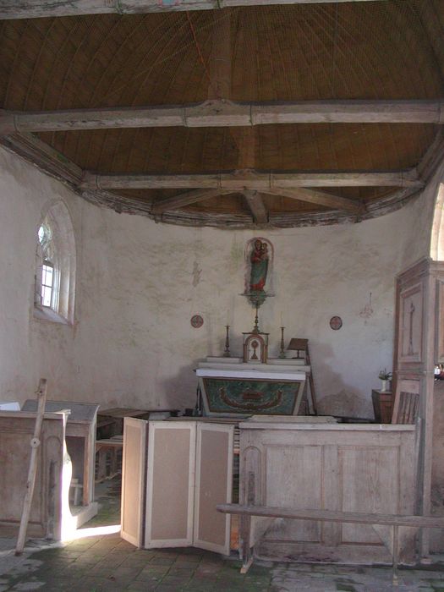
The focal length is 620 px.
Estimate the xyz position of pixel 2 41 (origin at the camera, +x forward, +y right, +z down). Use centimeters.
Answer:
(790, -279, -323)

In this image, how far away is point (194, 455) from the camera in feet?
19.1

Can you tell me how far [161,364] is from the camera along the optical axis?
12.7 m

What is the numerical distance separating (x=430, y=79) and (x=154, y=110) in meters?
3.74

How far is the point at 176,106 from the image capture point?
7.79 meters

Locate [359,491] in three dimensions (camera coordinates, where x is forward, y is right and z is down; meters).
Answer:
(5.60, 1.24, 1.77)

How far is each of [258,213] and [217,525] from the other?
770cm

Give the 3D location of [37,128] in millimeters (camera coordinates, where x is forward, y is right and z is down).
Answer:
(8156, -2422, -2194)

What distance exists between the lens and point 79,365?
419 inches

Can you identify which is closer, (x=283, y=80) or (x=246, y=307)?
(x=283, y=80)

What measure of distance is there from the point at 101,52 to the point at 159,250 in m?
4.67

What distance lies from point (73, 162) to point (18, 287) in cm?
292

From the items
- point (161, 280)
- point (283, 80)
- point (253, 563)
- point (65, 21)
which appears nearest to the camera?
point (253, 563)

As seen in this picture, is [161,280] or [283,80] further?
[161,280]

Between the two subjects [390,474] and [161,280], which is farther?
[161,280]

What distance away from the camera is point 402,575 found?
5238 millimetres

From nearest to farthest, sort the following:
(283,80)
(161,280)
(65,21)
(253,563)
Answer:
(253,563) < (65,21) < (283,80) < (161,280)

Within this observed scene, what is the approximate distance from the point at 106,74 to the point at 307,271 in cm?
561

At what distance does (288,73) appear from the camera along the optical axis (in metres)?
10.1

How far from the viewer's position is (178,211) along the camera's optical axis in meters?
13.0

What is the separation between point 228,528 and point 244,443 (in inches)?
30.1

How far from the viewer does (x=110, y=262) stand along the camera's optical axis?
11930 millimetres

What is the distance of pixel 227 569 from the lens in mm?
5230
